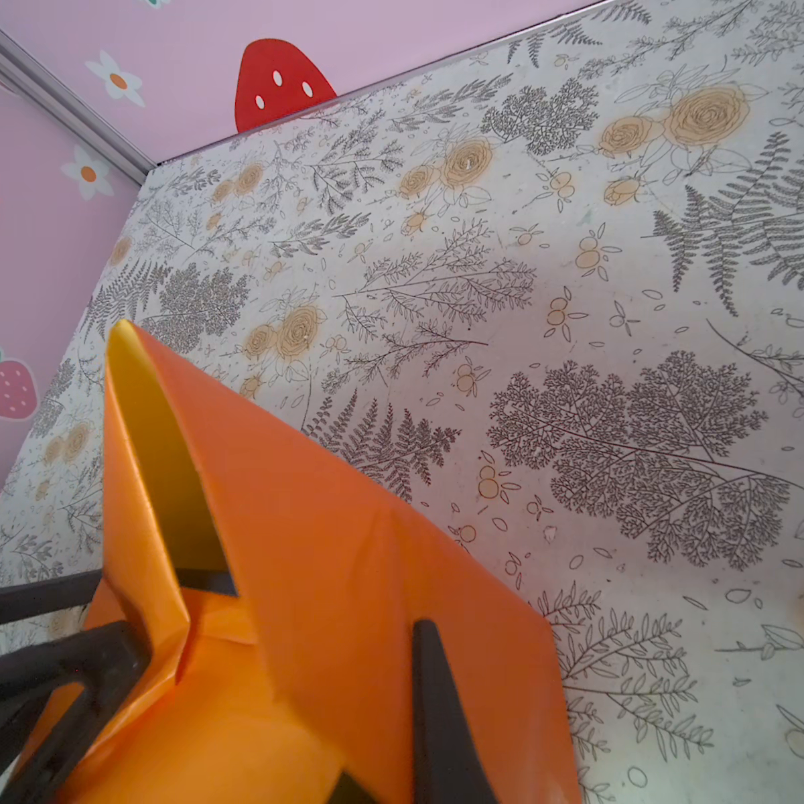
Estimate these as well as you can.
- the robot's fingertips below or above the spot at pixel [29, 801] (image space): Above.
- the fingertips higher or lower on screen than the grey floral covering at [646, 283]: Lower.
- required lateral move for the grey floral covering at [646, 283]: Right.
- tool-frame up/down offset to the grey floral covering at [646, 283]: Up: 3.0 cm.
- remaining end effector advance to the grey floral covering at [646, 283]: 17.6 cm.
